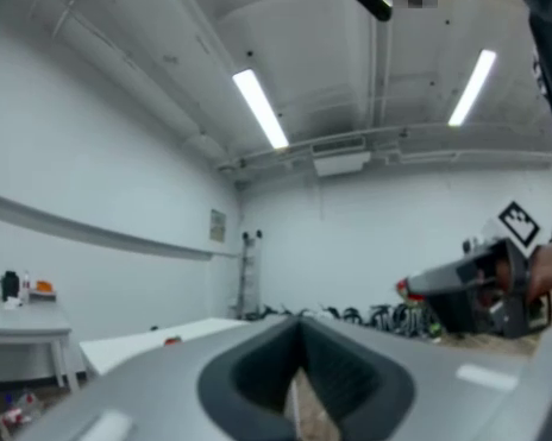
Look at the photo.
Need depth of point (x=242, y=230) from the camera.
about 3.87 meters
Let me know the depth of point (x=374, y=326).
about 1.96 meters
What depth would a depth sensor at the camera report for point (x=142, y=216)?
about 1.92 meters
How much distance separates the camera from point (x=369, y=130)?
about 2.28 meters
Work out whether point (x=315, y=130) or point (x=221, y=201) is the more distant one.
point (x=221, y=201)
